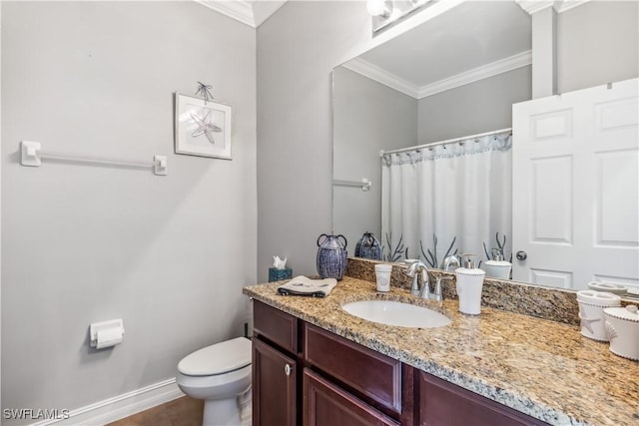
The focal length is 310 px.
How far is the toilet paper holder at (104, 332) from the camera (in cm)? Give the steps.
Edges: (88, 333), (124, 333)
True span ≈ 20.3 cm
Apparent span = 124 - 88 = 36 px
Distance from the camera = focal length * true span / apparent span = 310 * 20.3 / 36 = 174.8 cm
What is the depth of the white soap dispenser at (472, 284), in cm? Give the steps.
Edges: (470, 254), (470, 315)
True span ≈ 20.8 cm
Apparent span = 315 - 254 = 61 px
Distance from the camera = focal length * true span / apparent span = 310 * 20.8 / 61 = 105.7 cm
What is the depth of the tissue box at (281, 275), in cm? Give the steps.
Edges: (268, 274), (292, 274)
True span ≈ 16.0 cm
Apparent span = 292 - 268 = 24 px
Distance from the camera = focal length * true span / apparent span = 310 * 16.0 / 24 = 206.7 cm
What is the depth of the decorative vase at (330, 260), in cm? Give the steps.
Edges: (337, 234), (338, 280)
True span ≈ 23.5 cm
Apparent span = sqrt((338 - 337)^2 + (280 - 234)^2) = 46 px
Distance from the camera = focal length * true span / apparent span = 310 * 23.5 / 46 = 158.4 cm
